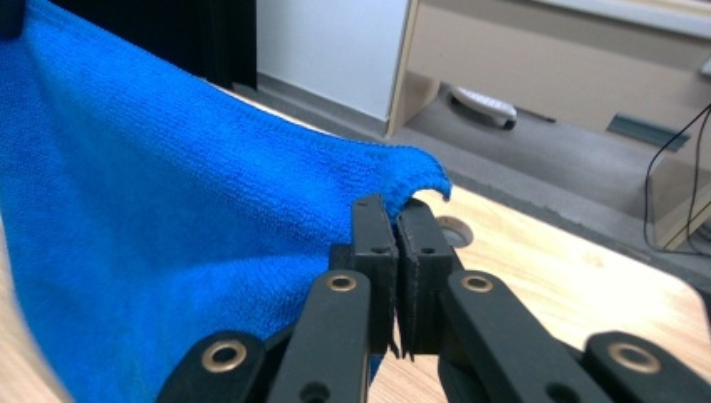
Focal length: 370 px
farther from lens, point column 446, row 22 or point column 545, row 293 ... Point column 446, row 22.
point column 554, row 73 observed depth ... 1.23 m.
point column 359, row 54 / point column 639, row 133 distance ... 1.06 m.
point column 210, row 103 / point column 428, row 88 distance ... 1.83 m.
